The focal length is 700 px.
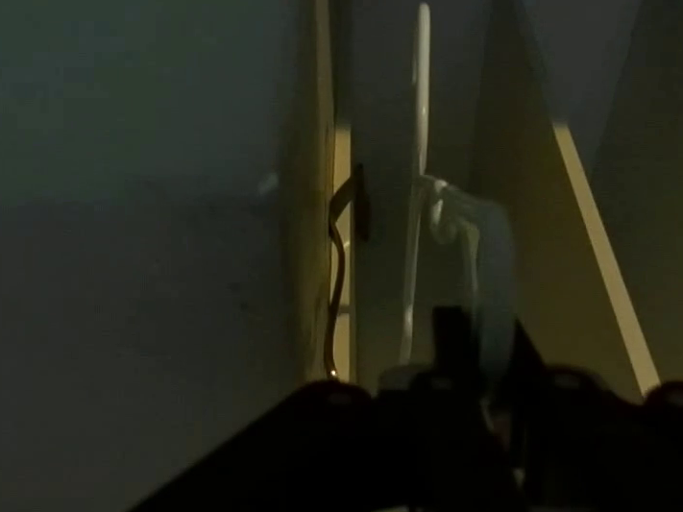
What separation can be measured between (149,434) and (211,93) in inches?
5.46

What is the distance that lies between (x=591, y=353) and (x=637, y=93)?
495 mm

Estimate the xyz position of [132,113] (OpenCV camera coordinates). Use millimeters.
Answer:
(-68, -46, 229)

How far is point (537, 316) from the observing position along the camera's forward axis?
647mm

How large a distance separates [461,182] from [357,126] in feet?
0.600

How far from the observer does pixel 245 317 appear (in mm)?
241

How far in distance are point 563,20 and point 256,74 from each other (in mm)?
725

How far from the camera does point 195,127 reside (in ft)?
0.740

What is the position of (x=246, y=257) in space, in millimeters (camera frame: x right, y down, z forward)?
(-30, 1, 223)

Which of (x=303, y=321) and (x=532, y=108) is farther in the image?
(x=532, y=108)

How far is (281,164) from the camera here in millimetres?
220

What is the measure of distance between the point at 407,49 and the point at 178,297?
749mm

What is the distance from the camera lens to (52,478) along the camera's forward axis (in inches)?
11.71

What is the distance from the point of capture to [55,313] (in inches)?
9.24

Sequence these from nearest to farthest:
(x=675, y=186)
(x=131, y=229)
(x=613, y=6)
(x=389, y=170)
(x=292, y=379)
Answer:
(x=131, y=229) → (x=292, y=379) → (x=675, y=186) → (x=613, y=6) → (x=389, y=170)

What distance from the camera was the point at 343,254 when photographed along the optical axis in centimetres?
46.9

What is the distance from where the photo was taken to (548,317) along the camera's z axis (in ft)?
1.979

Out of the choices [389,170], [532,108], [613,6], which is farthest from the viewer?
[389,170]

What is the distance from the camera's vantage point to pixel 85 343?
0.245m

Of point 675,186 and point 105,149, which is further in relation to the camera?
point 675,186

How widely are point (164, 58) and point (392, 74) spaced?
28.32 inches

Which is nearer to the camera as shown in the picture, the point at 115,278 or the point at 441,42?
the point at 115,278

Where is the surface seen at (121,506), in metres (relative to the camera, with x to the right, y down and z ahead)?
(-0.100, 0.113, 0.318)
